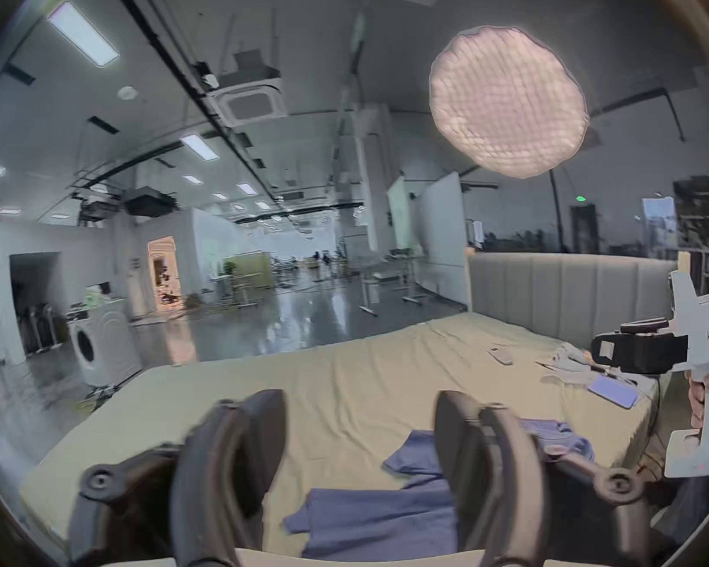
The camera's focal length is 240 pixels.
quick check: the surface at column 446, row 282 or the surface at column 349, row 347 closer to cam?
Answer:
surface at column 349, row 347
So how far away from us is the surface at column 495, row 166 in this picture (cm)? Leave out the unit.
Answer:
119.7
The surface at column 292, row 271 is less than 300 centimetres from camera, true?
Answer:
No
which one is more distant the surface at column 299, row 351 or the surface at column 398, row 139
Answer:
surface at column 398, row 139
